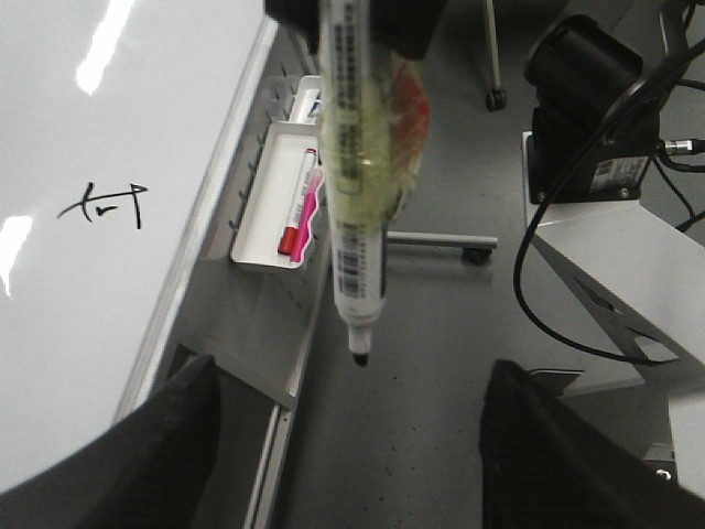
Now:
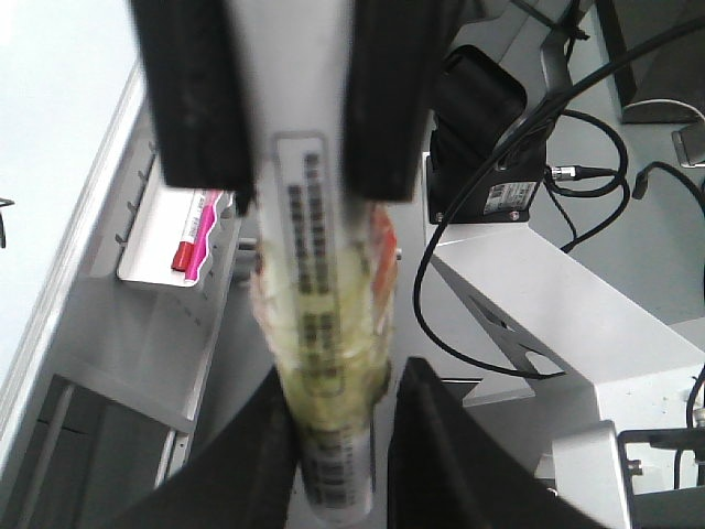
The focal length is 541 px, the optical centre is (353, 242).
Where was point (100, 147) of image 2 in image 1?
[216, 138]
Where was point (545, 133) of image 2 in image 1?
[659, 104]
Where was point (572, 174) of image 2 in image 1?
[688, 148]
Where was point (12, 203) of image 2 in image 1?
[146, 189]
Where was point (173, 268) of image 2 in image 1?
[279, 251]
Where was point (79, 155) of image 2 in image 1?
[199, 146]
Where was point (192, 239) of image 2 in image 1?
[296, 225]
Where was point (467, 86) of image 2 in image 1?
[572, 58]
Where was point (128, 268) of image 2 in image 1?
[240, 251]
